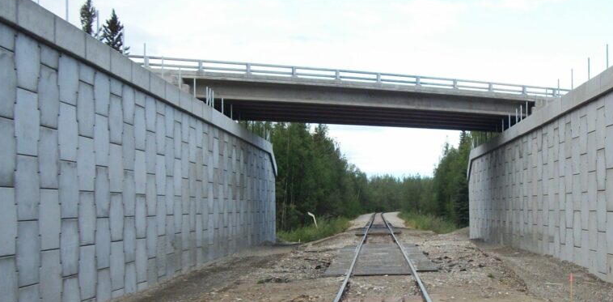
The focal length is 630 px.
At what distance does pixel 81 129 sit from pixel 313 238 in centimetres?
3022

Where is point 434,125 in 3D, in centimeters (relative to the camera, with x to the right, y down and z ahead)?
(719, -145, 3478)

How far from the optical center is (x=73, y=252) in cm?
1159

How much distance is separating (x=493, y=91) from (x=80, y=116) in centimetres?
2169

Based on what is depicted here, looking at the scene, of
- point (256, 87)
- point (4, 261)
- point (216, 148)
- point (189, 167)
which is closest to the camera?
point (4, 261)

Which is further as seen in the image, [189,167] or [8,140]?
[189,167]

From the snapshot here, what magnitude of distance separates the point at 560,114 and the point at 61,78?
43.8ft

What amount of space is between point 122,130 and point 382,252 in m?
12.4

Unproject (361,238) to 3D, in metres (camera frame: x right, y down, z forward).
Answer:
(2.97, 4.72, 33.97)

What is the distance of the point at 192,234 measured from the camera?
19.3m

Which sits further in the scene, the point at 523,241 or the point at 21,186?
the point at 523,241

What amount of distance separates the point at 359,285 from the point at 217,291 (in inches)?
122

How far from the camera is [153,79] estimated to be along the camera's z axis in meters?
15.8

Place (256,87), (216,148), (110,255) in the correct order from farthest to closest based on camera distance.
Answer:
(256,87) → (216,148) → (110,255)

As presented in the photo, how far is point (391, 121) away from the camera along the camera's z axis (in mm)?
34118

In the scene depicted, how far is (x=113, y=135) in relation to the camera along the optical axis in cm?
1359

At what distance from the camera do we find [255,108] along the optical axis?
3087 cm

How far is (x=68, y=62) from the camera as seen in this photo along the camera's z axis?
11.6 metres

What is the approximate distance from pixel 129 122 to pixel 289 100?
569 inches

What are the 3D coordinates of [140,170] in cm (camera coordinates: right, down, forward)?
(-378, 44, 1500)

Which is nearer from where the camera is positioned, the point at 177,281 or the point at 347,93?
the point at 177,281

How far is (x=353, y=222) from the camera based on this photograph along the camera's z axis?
76.7 metres

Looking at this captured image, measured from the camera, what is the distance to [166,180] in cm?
1685
